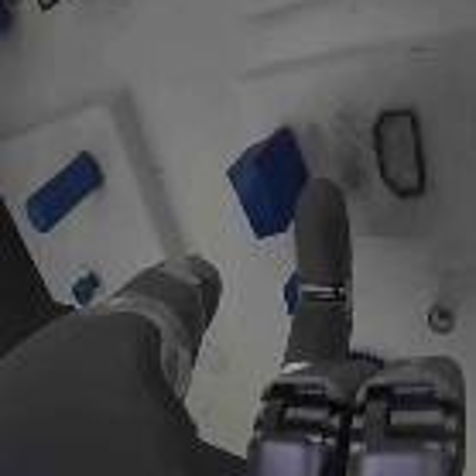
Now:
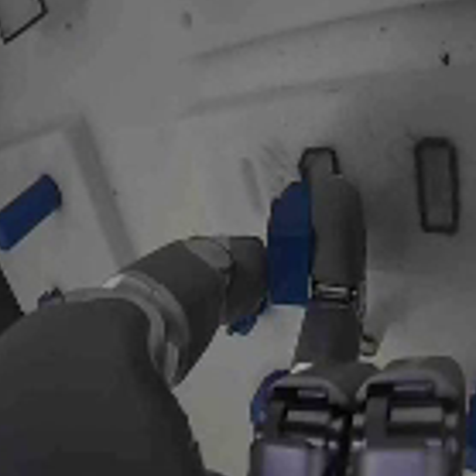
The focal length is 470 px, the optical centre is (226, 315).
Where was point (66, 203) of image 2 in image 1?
[107, 182]
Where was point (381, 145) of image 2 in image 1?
[467, 107]
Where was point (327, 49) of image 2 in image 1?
[406, 7]
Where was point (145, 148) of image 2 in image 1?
[196, 120]
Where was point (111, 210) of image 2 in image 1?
[155, 188]
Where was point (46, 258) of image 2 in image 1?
[82, 243]
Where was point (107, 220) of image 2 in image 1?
[151, 199]
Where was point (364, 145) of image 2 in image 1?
[448, 108]
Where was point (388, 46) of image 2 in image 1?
[473, 3]
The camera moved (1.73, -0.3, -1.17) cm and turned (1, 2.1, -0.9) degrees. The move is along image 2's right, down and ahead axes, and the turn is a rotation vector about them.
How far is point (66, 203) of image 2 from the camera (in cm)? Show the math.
Match in image 1: (107, 182)
Lens distortion: too large to triangulate
Depth ≈ 23.5 cm
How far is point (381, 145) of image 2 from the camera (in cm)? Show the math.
Match in image 1: (467, 107)
Lens distortion: too large to triangulate
Depth ≈ 12.9 cm
